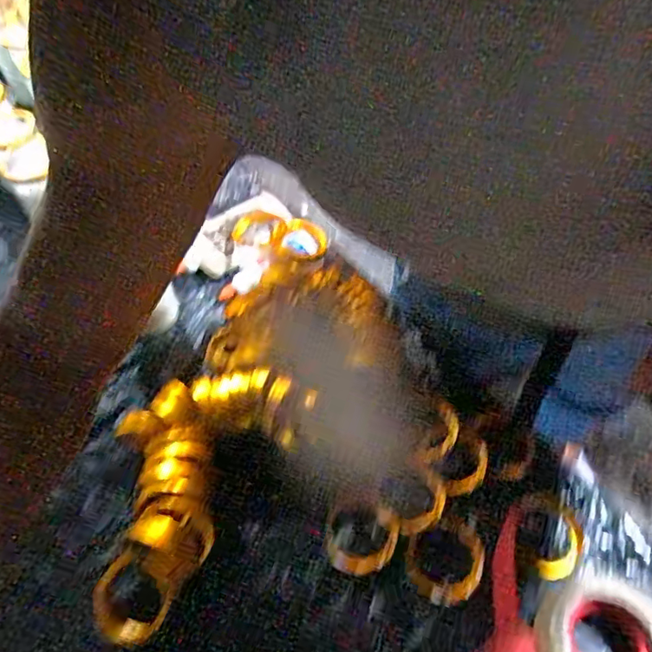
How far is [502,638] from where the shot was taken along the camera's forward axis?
500 millimetres

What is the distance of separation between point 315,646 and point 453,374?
0.300 metres

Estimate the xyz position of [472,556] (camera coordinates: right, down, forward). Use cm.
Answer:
(14.2, 22.3, 53.5)

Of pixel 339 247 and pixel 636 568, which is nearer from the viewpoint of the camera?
pixel 636 568

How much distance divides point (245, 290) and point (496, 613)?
44.1 centimetres

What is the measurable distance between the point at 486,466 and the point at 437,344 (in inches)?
5.41

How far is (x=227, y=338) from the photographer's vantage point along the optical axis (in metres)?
0.646

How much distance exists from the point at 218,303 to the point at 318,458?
244 mm

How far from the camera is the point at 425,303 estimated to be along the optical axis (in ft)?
2.018

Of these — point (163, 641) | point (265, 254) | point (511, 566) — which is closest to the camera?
point (163, 641)

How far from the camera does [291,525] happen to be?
53.3 cm

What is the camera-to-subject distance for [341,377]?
1.930ft

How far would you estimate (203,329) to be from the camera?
67.6cm

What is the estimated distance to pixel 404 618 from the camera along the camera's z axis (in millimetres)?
508

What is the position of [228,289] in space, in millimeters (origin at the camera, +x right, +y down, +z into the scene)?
(-123, -46, 697)

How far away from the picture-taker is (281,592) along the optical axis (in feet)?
1.676

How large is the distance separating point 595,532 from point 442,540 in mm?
157

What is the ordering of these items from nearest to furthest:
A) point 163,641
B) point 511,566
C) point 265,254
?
1. point 163,641
2. point 511,566
3. point 265,254

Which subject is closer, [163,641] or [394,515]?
[163,641]

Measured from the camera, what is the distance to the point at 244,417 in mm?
555

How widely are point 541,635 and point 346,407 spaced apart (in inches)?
10.71

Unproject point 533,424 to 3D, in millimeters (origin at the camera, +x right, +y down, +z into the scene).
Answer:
(221, 105, 588)

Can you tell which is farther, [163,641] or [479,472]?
[479,472]
